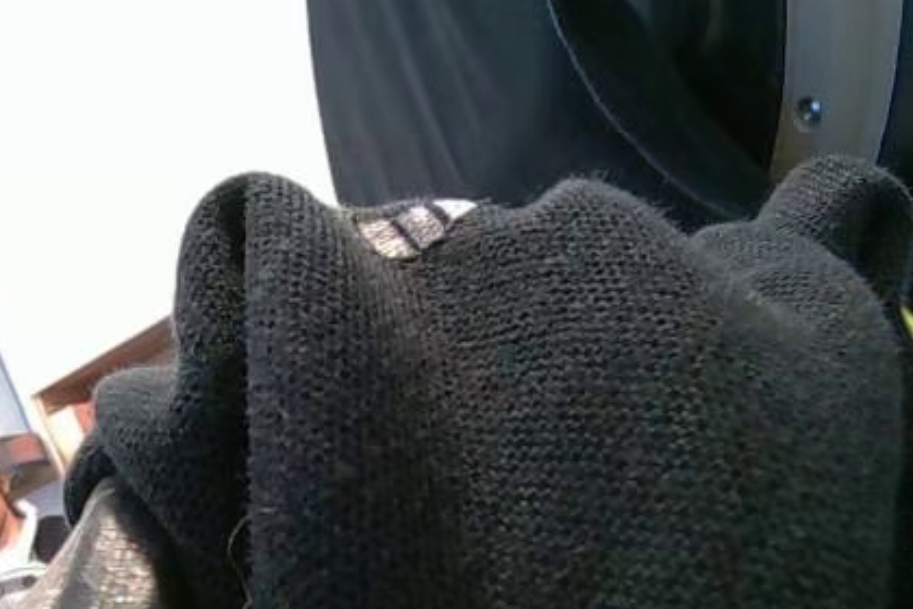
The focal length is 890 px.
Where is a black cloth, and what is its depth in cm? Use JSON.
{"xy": [520, 499], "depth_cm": 6.0}
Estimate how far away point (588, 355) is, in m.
0.061
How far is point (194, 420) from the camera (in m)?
0.068
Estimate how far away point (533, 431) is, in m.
0.061
